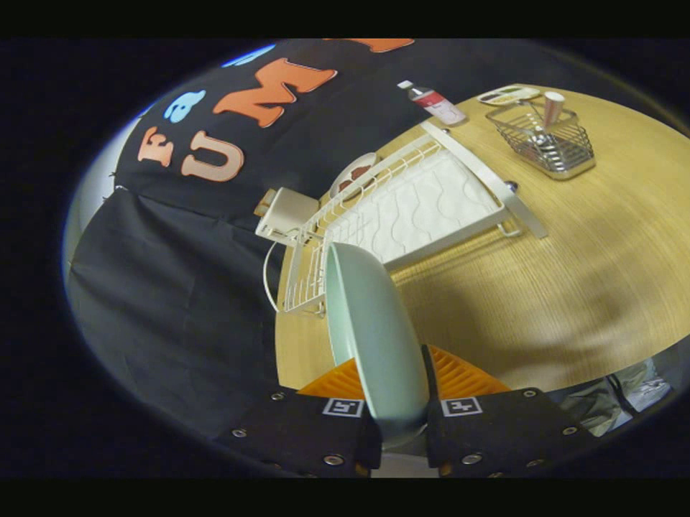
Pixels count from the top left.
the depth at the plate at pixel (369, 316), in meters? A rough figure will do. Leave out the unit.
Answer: 0.10
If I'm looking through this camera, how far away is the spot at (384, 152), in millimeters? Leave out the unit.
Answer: 583
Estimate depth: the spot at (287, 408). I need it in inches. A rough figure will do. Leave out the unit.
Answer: 3
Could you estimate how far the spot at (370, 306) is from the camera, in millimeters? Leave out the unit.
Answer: 99
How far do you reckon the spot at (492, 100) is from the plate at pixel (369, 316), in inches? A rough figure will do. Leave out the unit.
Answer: 21
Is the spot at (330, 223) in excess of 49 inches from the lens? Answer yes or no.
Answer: no
